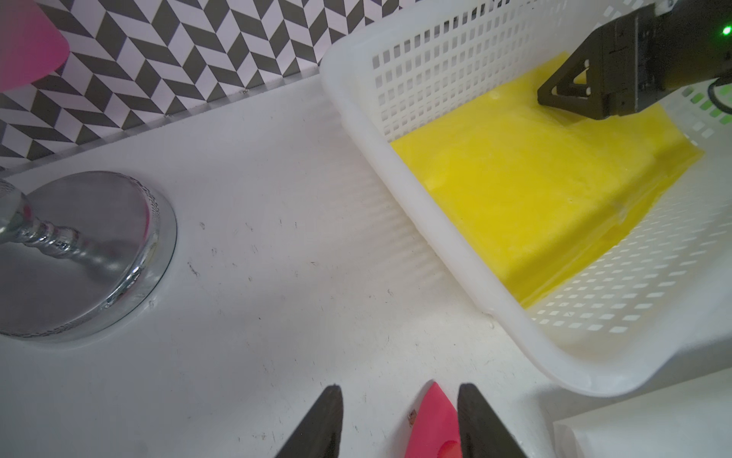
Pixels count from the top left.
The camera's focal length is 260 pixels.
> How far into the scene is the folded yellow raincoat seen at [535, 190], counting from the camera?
0.259 metres
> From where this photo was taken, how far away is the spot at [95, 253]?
0.228 metres
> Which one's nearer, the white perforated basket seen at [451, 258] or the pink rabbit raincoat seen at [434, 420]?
the white perforated basket
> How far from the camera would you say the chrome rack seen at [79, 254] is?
0.227 metres
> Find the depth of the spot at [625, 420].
0.195 metres
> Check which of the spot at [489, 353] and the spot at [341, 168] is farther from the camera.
the spot at [341, 168]
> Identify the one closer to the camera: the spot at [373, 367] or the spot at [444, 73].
the spot at [373, 367]
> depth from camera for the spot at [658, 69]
0.202 metres
